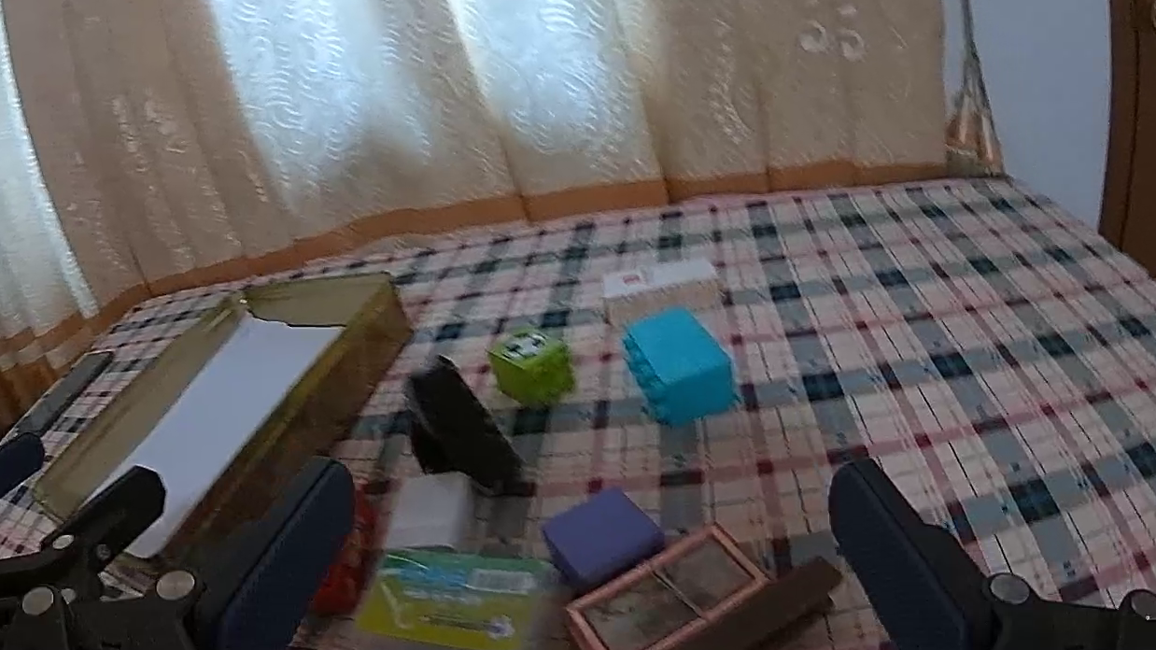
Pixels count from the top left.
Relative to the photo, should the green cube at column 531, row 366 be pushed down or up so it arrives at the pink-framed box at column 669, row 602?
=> down
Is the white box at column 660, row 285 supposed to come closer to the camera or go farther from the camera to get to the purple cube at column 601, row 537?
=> closer
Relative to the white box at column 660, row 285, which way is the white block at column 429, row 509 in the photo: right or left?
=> left
